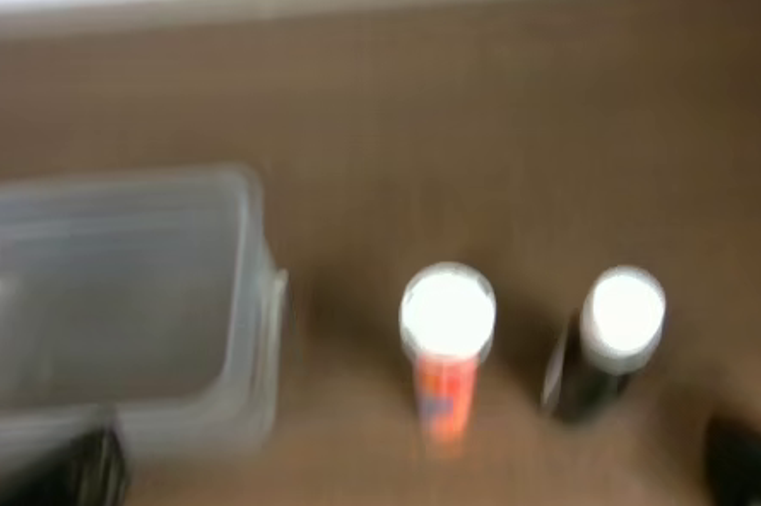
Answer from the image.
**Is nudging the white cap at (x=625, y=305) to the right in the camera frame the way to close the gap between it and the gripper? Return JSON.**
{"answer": "no"}

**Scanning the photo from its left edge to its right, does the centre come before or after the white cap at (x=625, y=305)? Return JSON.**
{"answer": "before"}

